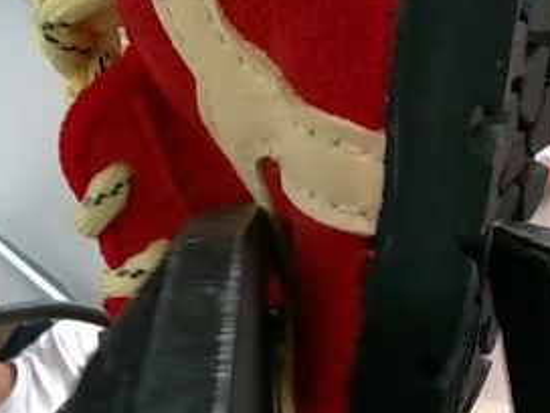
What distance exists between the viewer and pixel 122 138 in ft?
0.409

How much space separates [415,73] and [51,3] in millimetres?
69

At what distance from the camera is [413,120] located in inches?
3.25

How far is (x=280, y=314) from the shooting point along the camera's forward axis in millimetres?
100

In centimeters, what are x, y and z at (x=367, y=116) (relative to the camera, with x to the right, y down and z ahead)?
(1.0, -0.9, 8.4)

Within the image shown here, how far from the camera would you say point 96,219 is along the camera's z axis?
0.425 feet

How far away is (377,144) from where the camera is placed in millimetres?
84

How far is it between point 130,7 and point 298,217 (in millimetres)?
36

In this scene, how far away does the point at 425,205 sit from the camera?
0.273ft

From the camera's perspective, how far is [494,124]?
0.082m

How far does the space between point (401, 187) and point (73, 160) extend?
0.218ft

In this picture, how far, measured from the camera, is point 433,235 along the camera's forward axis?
8.4cm

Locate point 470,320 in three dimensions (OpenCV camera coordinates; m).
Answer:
(0.021, 0.013, 0.087)

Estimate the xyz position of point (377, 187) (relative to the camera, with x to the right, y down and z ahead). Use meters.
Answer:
(0.011, -0.002, 0.085)

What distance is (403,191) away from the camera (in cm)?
8.3
